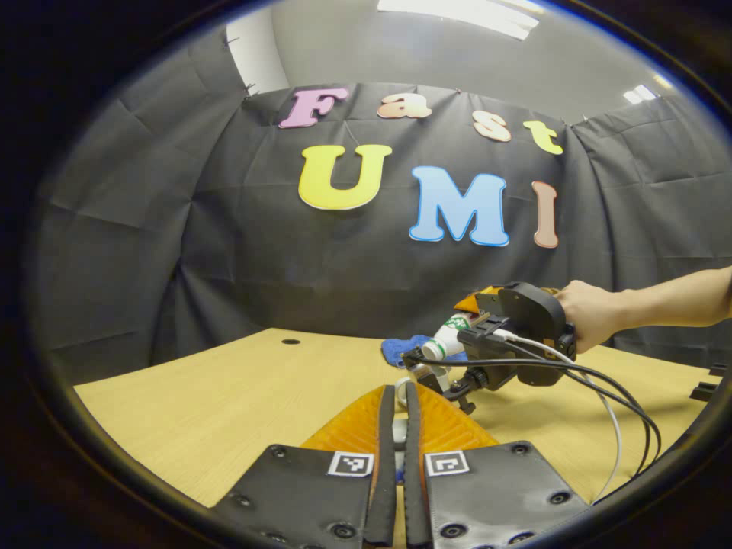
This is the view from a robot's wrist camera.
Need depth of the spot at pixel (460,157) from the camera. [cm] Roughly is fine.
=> 82 cm.
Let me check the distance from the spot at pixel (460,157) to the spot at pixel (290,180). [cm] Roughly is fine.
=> 66 cm.
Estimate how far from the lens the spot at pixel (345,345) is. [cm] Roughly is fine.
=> 71 cm.
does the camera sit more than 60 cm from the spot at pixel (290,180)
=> Yes.
